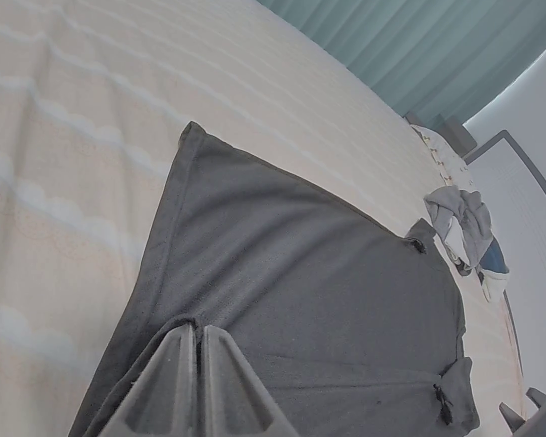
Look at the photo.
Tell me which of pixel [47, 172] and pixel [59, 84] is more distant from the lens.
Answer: Pixel [59, 84].
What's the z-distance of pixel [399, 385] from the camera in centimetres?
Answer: About 25.9 centimeters.
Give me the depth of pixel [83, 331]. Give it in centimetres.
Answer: About 11.3 centimeters.
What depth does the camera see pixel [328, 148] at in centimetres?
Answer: About 43.8 centimeters.
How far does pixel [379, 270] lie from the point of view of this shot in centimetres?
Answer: About 34.1 centimeters.
